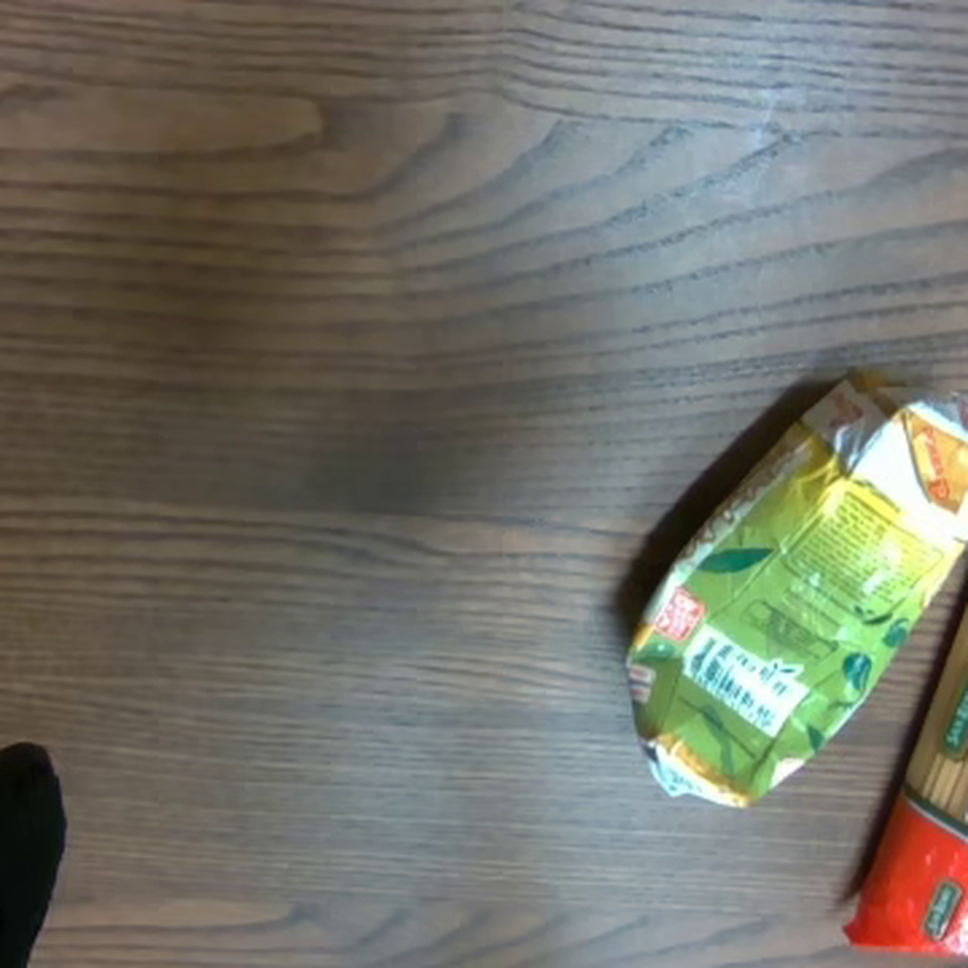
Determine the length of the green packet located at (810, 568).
Approximately 136mm.

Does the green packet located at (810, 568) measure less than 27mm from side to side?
No.

